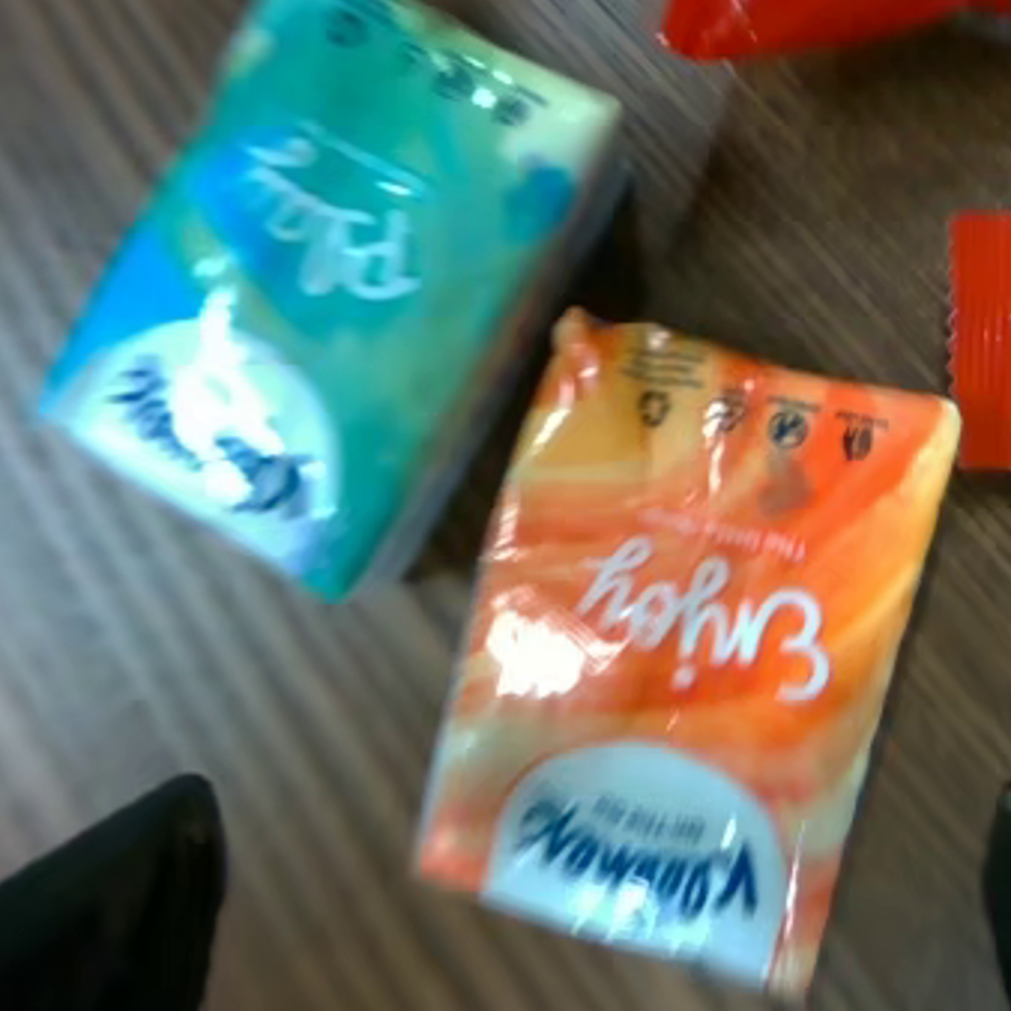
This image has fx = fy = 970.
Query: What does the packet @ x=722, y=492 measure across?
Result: I'd say 5.0cm.
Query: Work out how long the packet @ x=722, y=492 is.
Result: I'd say 7.1cm.
